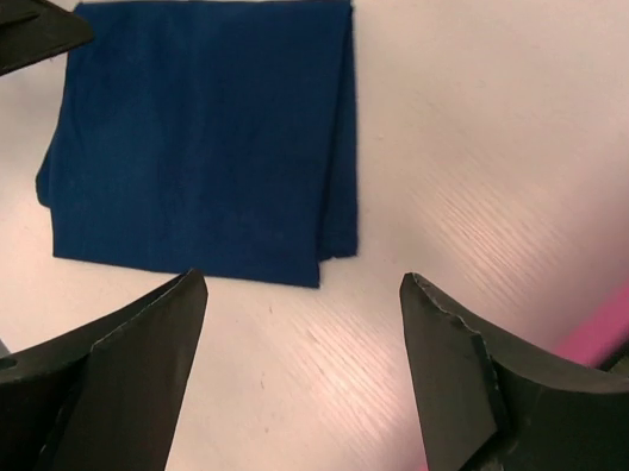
point (492, 426) or point (413, 400) in front ... point (492, 426)
deeper object, point (403, 237) vs point (502, 395) ... point (403, 237)
point (418, 366) observed depth ... 12.7 centimeters
